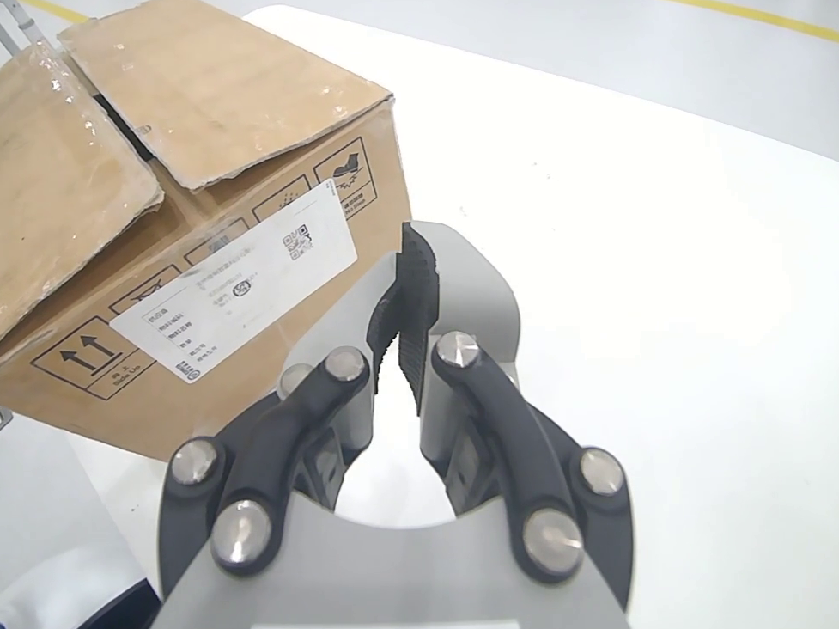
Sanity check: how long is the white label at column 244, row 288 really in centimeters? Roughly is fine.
about 13cm
